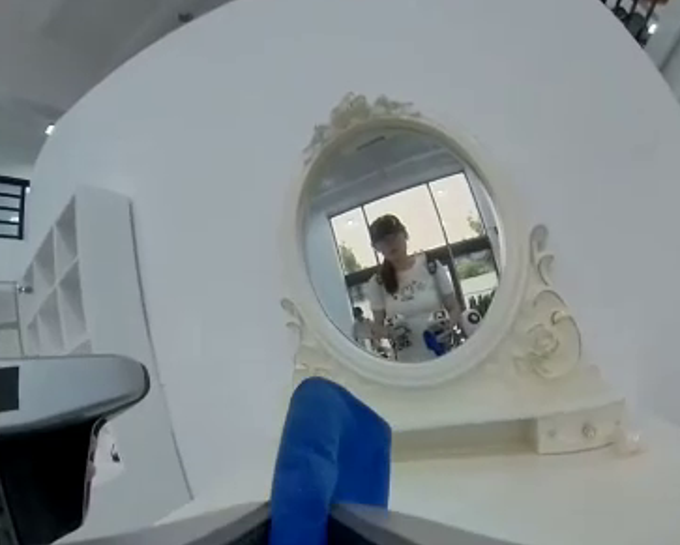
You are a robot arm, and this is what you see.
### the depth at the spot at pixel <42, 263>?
Approx. 108.9 centimetres

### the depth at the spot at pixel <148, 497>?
Approx. 66.4 centimetres

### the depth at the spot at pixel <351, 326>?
Approx. 68.2 centimetres

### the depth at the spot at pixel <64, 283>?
Approx. 92.4 centimetres

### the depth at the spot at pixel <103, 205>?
Approx. 101.6 centimetres

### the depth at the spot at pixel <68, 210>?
Approx. 95.3 centimetres

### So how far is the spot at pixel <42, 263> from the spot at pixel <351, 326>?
Approx. 167.8 centimetres

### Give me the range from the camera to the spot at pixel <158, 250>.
Approx. 101.0 centimetres

